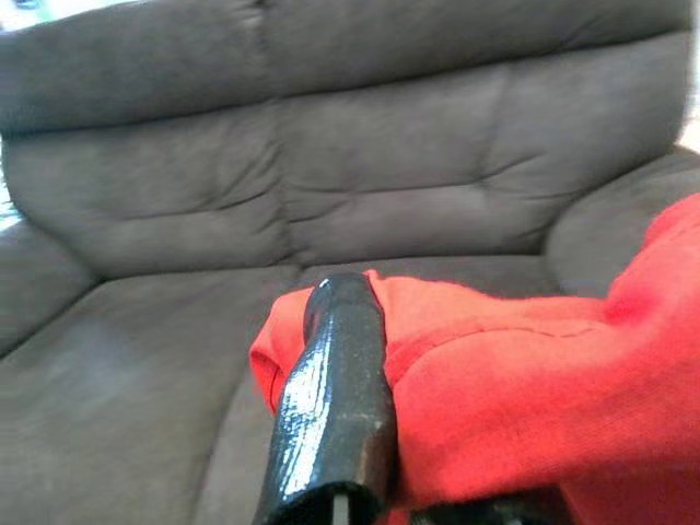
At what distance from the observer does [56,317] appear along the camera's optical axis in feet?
2.816

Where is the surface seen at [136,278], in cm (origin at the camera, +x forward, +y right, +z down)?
(92.4, -45.7, 4.0)

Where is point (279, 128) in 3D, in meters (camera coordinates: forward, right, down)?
(0.850, -0.143, -0.251)

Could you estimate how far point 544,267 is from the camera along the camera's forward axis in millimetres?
730

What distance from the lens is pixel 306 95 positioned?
825 millimetres

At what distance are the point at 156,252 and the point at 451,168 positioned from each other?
0.609 meters

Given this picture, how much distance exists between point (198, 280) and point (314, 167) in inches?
12.44

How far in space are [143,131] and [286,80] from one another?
12.47 inches

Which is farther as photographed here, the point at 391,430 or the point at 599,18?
the point at 599,18

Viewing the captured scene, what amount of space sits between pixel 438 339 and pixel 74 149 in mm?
1070

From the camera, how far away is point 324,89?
2.660 ft

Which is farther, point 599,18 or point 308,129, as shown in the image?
point 308,129

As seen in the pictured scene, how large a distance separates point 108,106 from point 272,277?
1.560ft

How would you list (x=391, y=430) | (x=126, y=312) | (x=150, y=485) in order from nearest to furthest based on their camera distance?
1. (x=391, y=430)
2. (x=150, y=485)
3. (x=126, y=312)

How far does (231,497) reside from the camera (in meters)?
0.492

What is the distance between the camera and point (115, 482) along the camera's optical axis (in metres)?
0.524

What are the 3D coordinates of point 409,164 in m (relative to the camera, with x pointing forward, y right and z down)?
(0.792, 0.099, -0.169)

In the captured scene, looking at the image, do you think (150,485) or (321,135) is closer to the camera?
(150,485)

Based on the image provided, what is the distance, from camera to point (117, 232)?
921 mm

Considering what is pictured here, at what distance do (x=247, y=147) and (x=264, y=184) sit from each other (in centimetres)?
7.8

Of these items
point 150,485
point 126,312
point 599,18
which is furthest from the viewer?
point 126,312

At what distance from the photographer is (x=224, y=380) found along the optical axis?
2.022 feet

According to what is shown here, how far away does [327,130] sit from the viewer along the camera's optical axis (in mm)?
819
